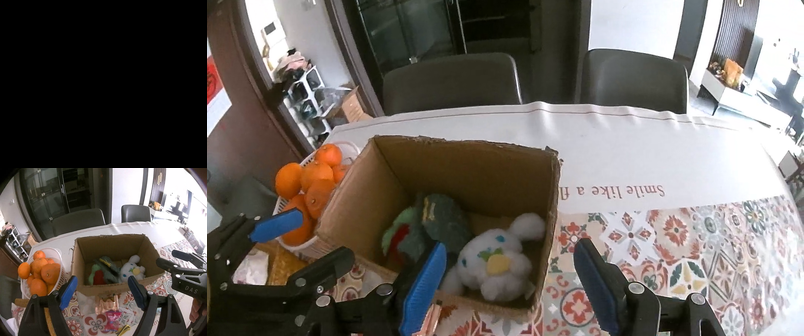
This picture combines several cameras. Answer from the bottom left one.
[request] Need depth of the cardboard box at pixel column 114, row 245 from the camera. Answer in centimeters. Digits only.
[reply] 26.4
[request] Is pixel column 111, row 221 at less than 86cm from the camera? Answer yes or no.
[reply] No
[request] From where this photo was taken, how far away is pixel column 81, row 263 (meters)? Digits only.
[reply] 0.252
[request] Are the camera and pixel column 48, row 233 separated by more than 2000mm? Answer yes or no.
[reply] No
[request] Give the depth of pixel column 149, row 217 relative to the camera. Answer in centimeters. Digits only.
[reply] 64.2
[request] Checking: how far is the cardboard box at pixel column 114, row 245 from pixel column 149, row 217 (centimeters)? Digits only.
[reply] 67.9
